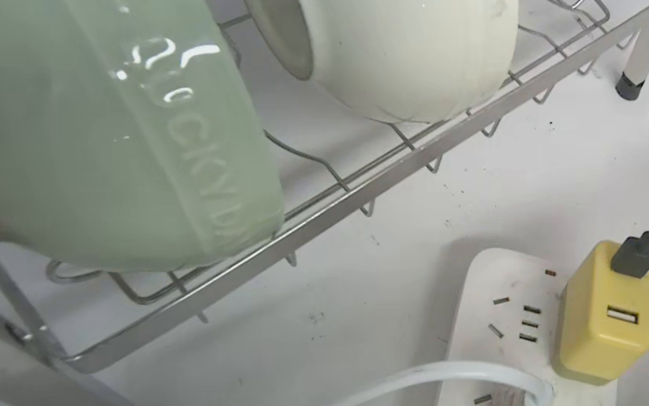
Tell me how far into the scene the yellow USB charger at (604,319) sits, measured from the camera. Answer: 6.7 in
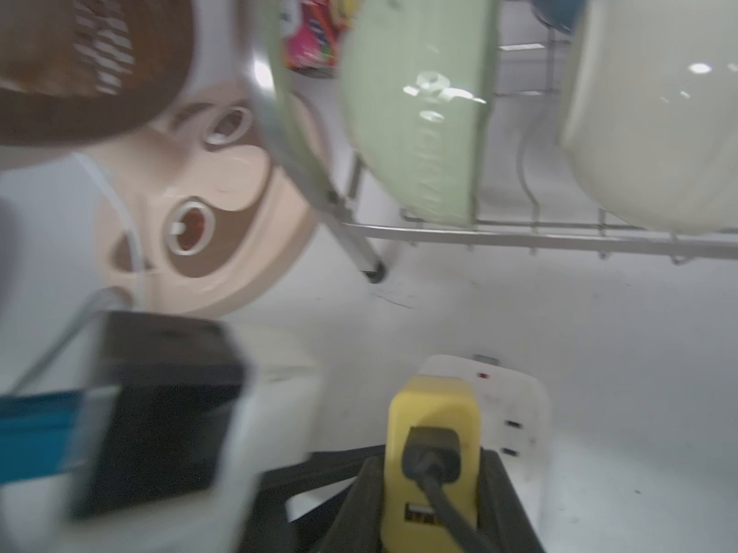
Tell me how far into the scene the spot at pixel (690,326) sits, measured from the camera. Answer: 6.5 in
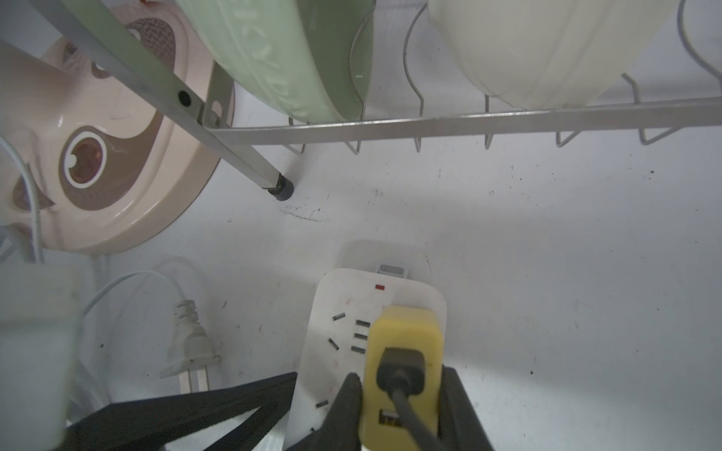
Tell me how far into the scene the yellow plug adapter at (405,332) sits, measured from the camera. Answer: 3.3 in
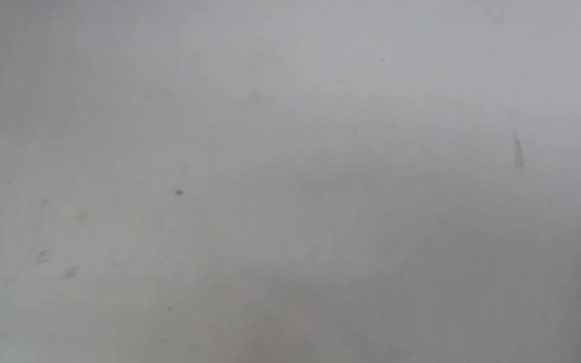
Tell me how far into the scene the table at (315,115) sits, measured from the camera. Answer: 6.1 in
